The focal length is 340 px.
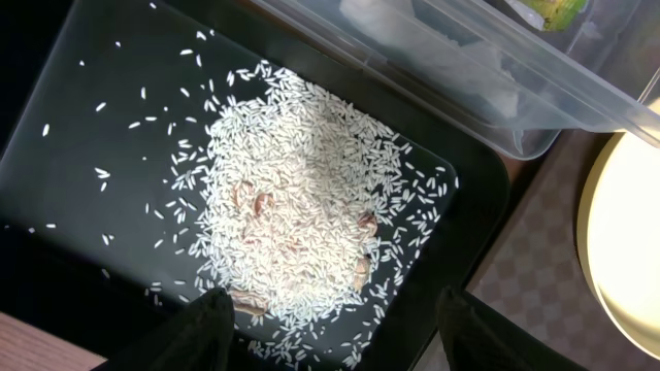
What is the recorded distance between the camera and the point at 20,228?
0.197 meters

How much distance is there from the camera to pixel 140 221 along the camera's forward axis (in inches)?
7.87

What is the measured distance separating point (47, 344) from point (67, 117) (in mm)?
142

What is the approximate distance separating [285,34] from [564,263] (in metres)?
0.225

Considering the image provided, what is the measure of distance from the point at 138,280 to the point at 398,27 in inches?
8.26

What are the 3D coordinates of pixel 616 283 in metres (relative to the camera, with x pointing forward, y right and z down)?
(0.215, 0.184, 0.063)

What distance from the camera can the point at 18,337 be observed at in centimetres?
20.6

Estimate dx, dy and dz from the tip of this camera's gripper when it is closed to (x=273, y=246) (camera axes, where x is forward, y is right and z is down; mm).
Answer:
(106, -34, 3)

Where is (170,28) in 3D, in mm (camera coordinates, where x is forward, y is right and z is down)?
(190, -93, -90)

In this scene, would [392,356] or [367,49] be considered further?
[392,356]

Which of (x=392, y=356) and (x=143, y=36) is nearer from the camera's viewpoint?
(x=143, y=36)

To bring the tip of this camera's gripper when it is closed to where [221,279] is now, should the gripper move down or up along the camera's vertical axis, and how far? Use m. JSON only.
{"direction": "down", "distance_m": 0.024}

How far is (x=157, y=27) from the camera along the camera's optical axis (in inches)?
7.46

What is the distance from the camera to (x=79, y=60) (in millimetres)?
189

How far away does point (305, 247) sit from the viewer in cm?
20.1

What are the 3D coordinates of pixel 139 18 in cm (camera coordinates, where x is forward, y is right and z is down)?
(18.9, -11.0, -9.6)

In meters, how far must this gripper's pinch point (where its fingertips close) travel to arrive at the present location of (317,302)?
0.121

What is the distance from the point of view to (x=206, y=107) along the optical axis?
0.639 ft

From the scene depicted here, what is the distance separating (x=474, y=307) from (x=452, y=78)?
145mm

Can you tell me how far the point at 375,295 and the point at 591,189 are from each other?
149 mm

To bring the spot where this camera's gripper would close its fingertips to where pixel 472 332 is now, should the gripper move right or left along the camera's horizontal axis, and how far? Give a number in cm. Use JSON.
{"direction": "right", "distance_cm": 3.0}

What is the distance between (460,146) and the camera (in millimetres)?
199

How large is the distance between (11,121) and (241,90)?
131mm

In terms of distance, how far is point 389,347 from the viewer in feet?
0.707
